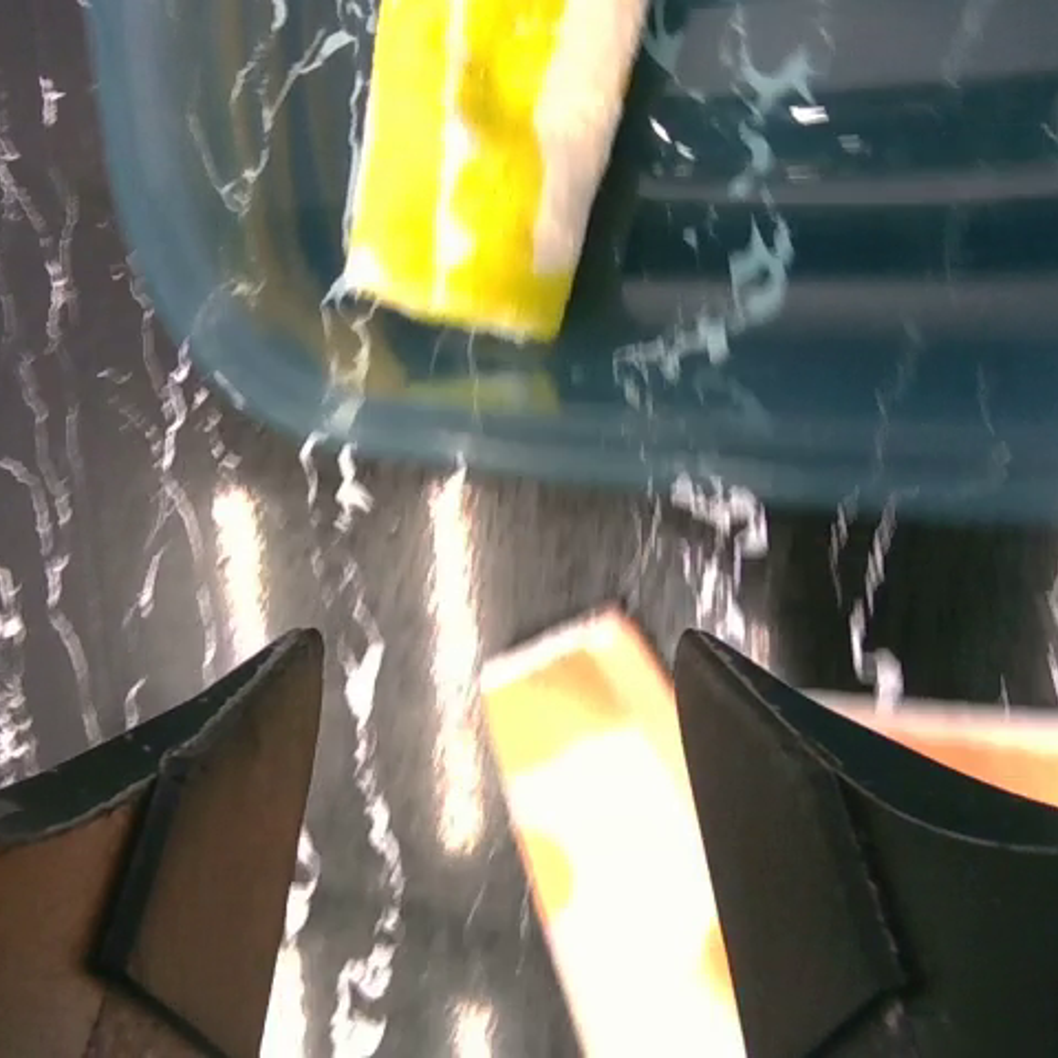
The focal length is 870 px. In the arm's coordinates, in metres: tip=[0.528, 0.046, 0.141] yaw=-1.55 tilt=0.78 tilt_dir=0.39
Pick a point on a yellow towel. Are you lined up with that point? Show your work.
Yellow towel: at (494, 93)
Going straight down, the gripper lands at: (642, 538)
Offset right in the image ≈ -0.027 m
Offset up in the image ≈ 0.117 m
Image right, in the arm's axes = (cos(yaw), sin(yaw)) = (cos(-1.55), sin(-1.55)) = (0.021, -1.000)
Image up, in the arm's axes = (-sin(yaw), cos(yaw)) = (1.000, 0.021)
Move = offset right × image right + offset up × image up = -0.027 × (0.021, -1.000) + 0.117 × (1.000, 0.021) = (0.116, 0.029) m
Target = tip + move = (0.528, 0.046) + (0.116, 0.029) = (0.644, 0.075) m
Distance to move = √(0.116² + 0.029²) = 0.120 m
Lined up (within 0.02 m)? 0.120 ≥ 0.02, so no
